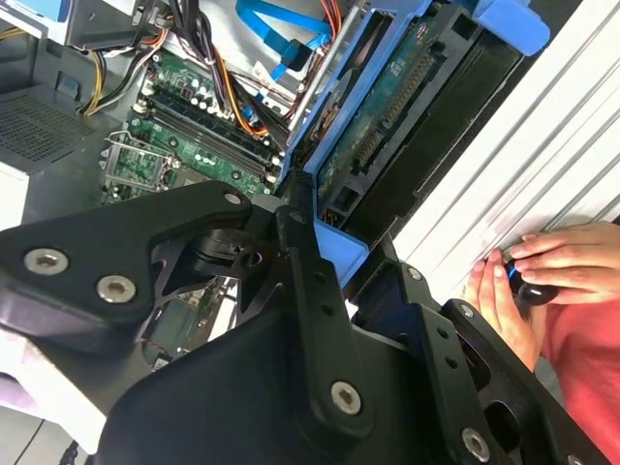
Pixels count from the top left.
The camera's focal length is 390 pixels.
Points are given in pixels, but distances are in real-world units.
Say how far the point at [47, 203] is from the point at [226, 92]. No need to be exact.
Close to 19 centimeters.
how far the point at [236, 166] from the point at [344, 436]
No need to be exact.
It comes to 39 centimeters.
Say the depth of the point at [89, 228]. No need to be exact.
It's roughly 7 centimeters from the lens.
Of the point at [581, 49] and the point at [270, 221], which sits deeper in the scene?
The point at [581, 49], by depth.
